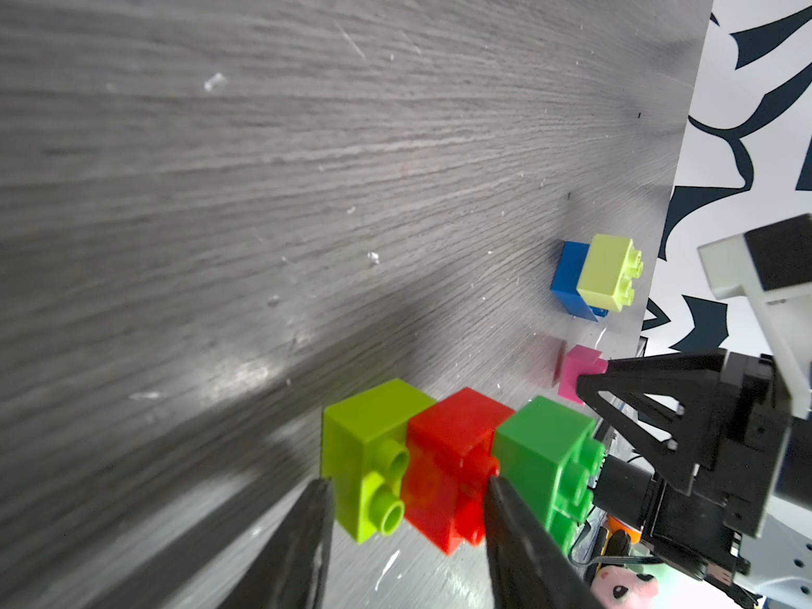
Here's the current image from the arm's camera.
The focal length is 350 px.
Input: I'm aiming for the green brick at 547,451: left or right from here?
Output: Right.
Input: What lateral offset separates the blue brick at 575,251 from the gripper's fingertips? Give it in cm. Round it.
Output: 11 cm to the right.
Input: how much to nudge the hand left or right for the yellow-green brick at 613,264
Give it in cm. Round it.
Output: 12 cm to the right.
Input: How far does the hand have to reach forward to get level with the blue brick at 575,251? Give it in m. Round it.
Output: 0.14 m.
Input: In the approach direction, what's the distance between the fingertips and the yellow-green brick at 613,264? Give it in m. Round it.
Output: 0.12 m.
